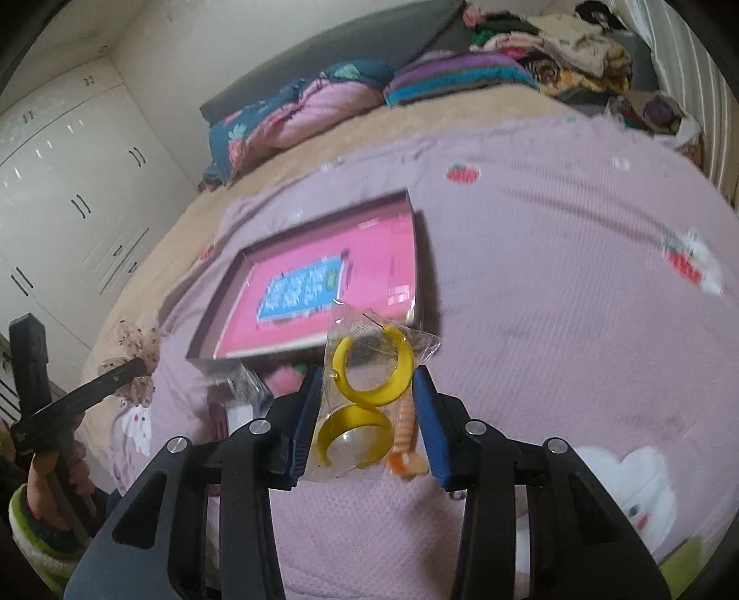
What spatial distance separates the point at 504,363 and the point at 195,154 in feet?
9.870

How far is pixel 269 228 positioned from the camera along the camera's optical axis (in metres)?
0.530

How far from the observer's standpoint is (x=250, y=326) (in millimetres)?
360

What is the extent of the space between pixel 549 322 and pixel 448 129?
58.2cm

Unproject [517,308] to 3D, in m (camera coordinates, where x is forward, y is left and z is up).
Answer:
(0.220, -0.129, -0.005)

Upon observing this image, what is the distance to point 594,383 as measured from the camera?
152mm

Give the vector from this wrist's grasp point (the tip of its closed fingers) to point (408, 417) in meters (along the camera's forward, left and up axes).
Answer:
(0.069, -0.030, -0.048)

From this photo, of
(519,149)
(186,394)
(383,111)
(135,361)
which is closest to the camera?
(135,361)

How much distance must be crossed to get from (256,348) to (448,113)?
0.804 metres

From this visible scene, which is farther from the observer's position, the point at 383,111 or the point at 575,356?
the point at 383,111

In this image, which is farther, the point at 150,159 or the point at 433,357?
the point at 150,159

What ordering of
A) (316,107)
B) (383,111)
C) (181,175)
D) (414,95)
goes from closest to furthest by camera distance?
(414,95), (383,111), (316,107), (181,175)

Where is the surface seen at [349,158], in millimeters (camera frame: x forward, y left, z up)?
(623, 43, 351)

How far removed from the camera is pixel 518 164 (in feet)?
1.164

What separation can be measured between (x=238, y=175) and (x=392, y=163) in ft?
3.516

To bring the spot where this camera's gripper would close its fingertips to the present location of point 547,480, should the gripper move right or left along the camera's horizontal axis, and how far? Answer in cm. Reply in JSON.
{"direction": "right", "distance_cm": 4.5}

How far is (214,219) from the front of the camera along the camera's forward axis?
91.3cm

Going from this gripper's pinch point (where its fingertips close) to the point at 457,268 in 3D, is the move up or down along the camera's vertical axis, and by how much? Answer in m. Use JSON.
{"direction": "up", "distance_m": 0.072}

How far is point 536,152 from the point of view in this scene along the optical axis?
362mm

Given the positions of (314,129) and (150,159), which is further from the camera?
(150,159)

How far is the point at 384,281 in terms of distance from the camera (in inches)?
12.26

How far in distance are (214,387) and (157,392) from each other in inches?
7.31

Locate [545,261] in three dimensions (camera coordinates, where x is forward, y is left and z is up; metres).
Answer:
(0.235, -0.173, 0.041)

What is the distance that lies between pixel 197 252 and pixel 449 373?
806 millimetres

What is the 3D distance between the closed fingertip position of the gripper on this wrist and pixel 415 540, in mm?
129

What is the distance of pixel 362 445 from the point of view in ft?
0.393

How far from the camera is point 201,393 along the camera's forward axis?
0.311 meters
